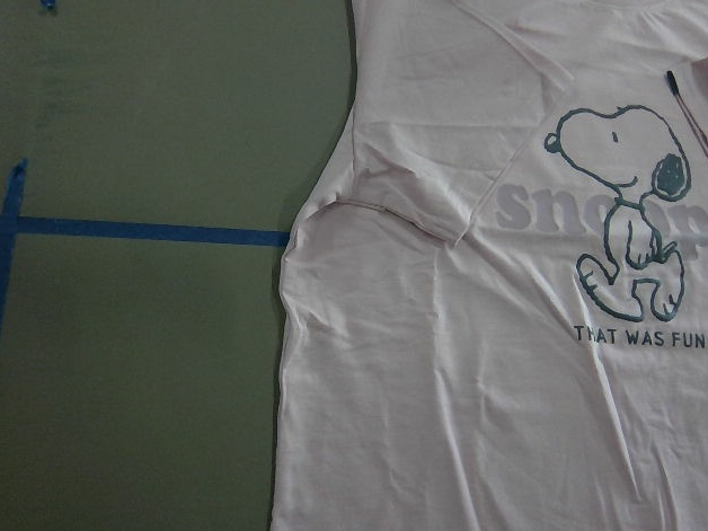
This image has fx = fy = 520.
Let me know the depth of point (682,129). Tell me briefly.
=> Close to 41.8 centimeters.
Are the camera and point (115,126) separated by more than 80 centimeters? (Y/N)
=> N
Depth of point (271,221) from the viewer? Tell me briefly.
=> About 34.0 centimeters.
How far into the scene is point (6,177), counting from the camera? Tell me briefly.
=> 31.6 centimeters from the camera.
